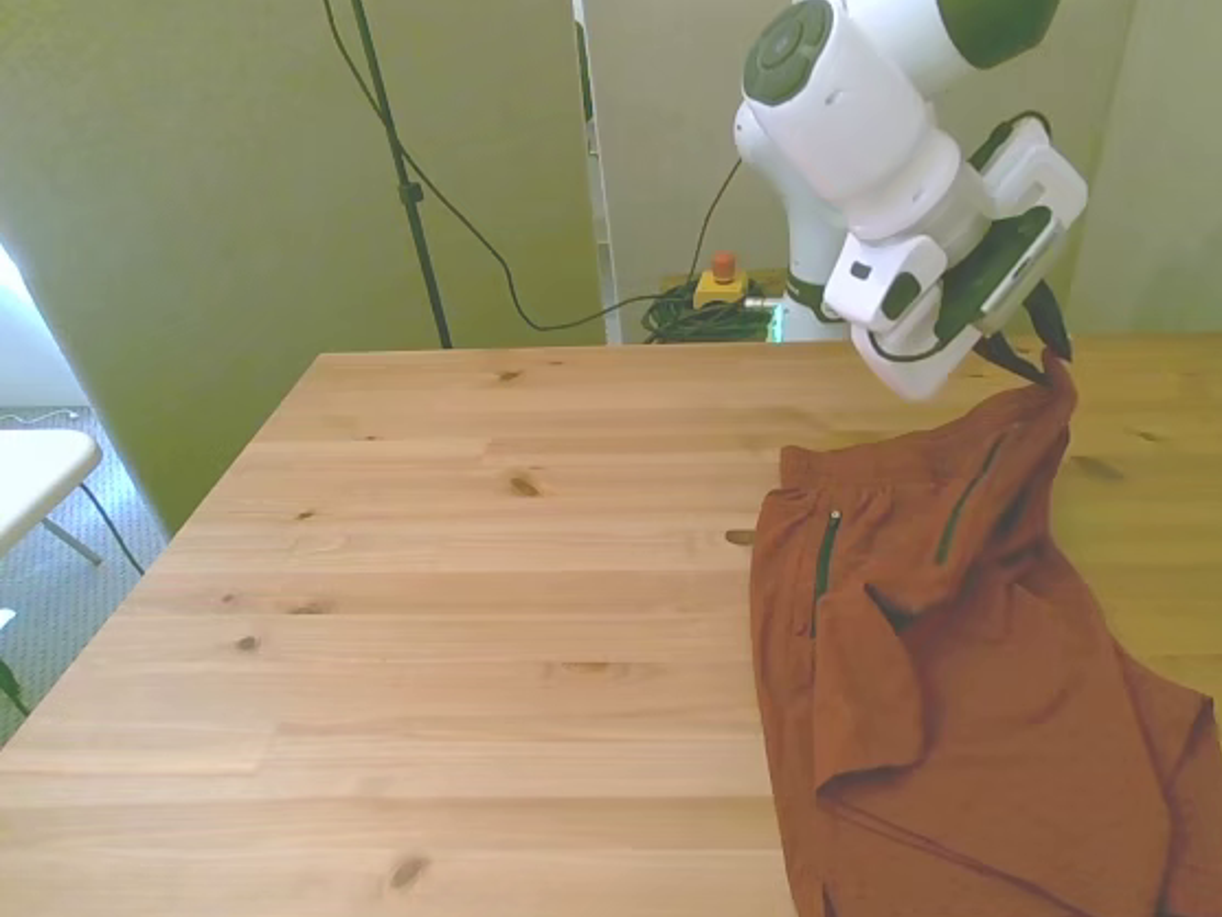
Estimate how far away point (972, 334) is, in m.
0.62
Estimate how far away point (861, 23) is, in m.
0.55
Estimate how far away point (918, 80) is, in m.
0.55
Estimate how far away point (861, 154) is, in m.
0.51
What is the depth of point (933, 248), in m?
0.55
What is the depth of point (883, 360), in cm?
59.6
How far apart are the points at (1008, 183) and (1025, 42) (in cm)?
9.9
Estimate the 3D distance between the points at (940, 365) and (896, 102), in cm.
19.3
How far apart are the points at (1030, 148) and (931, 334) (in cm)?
14.3
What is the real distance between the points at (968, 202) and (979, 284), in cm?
7.9
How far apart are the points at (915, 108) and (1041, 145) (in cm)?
13.6
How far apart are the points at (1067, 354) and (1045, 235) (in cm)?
10.8
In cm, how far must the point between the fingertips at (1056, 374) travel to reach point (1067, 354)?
2.4
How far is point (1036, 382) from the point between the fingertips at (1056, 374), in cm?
3.2
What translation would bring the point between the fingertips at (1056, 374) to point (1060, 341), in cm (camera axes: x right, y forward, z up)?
-0.8, -2.7, 2.4
